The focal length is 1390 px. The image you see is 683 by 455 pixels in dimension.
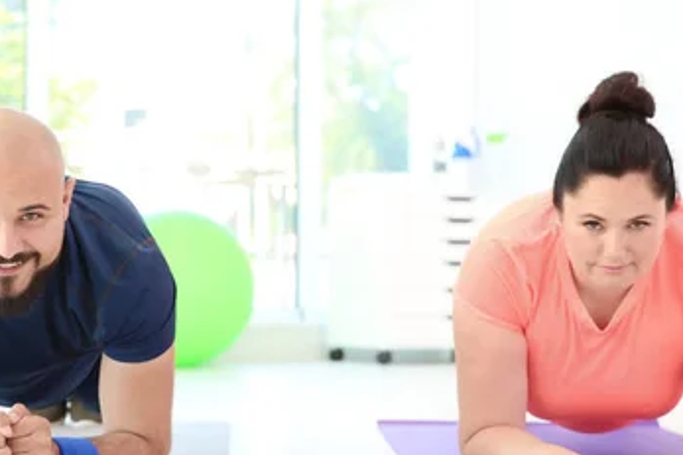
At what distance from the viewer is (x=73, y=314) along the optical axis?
2417mm

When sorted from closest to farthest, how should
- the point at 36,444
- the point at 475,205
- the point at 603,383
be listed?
the point at 36,444
the point at 603,383
the point at 475,205

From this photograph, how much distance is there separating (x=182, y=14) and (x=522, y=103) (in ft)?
5.07

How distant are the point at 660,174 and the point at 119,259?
0.96m

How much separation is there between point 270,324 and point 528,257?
11.4 feet

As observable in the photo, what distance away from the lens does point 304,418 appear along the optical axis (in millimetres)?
3920

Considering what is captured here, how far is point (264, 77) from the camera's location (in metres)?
6.20

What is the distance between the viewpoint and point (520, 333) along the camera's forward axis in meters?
2.63

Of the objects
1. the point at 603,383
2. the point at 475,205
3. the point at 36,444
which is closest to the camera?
the point at 36,444

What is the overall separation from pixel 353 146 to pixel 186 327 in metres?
1.49

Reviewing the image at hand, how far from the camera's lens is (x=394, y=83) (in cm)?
637

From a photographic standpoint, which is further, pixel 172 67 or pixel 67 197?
pixel 172 67

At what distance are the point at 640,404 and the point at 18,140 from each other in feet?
4.40

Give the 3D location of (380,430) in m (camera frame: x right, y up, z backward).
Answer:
(0.10, -0.53, -3.64)

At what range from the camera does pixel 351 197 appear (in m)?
5.83

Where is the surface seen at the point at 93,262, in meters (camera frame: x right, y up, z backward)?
(-0.43, -0.06, -2.38)

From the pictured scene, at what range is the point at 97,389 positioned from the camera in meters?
2.87

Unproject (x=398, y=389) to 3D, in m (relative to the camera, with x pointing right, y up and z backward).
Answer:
(0.20, -0.56, -4.84)

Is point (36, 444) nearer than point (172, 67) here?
Yes

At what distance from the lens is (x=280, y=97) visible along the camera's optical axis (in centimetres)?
623

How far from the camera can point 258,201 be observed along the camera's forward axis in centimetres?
621

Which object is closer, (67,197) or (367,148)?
(67,197)

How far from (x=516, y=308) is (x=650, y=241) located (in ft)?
0.95
